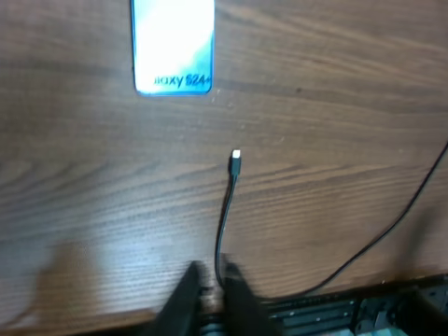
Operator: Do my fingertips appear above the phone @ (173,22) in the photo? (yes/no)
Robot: no
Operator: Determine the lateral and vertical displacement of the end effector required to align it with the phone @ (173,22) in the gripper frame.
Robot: 3.9 centimeters to the left, 7.1 centimeters up
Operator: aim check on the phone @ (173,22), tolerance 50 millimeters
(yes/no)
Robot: no
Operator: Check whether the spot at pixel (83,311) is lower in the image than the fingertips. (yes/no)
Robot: yes
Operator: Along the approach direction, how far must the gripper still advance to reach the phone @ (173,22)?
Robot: about 23.6 centimeters
